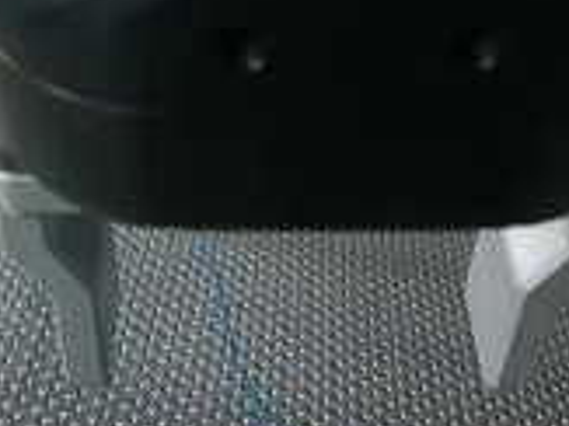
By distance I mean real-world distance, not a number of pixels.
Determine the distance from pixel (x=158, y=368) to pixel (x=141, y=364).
0.014 m
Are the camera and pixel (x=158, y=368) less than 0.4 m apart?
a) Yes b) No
b
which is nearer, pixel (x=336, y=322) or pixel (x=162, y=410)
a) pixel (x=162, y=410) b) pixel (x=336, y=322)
a
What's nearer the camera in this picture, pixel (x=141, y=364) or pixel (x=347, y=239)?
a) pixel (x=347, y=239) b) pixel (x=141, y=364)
b
